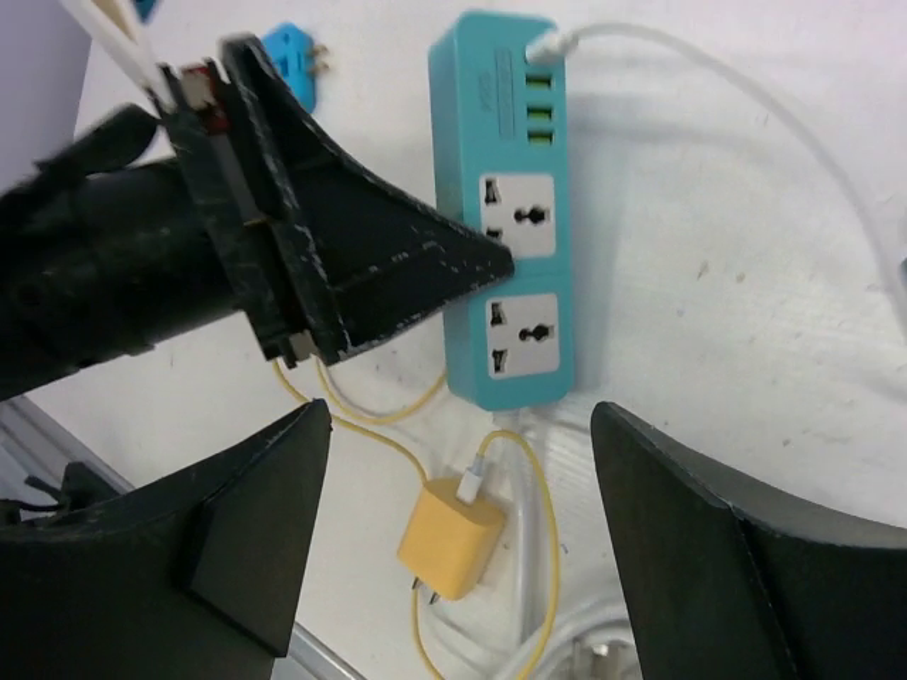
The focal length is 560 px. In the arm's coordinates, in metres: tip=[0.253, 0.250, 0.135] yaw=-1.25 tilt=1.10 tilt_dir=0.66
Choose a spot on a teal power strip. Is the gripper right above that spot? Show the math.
Teal power strip: at (499, 106)
Going straight down, the gripper lands at: (607, 416)
Gap right in the picture ≈ -0.010 m
Gap up in the picture ≈ 0.111 m
Picture right, in the arm's axes = (cos(yaw), sin(yaw)) = (cos(-1.25), sin(-1.25)) = (0.315, -0.949)
Picture up, in the arm's axes = (-sin(yaw), cos(yaw)) = (0.949, 0.315)
Move = gap right × picture right + gap up × picture up = -0.010 × (0.315, -0.949) + 0.111 × (0.949, 0.315) = (0.102, 0.044) m
New position = tip + move = (0.253, 0.250) + (0.102, 0.044) = (0.355, 0.294) m
Length of the move = √(0.102² + 0.044²) = 0.111 m
Lined up (within 0.02 m)? 0.111 ≥ 0.02, so no
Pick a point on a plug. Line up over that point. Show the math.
Plug: at (451, 534)
Going straight down, the gripper lands at: (607, 416)
Gap right in the picture ≈ -0.069 m
Gap up in the picture ≈ -0.054 m
Picture right, in the arm's axes = (cos(yaw), sin(yaw)) = (cos(-1.25), sin(-1.25)) = (0.315, -0.949)
Picture up, in the arm's axes = (-sin(yaw), cos(yaw)) = (0.949, 0.315)
Move = gap right × picture right + gap up × picture up = -0.069 × (0.315, -0.949) + (-0.054) × (0.949, 0.315) = (-0.073, 0.048) m
New position = tip + move = (0.253, 0.250) + (-0.073, 0.048) = (0.180, 0.298) m
Length of the move = √((-0.073)² + 0.048²) = 0.087 m
Lined up before the move (within 0.02 m)? 0.087 ≥ 0.02, so no
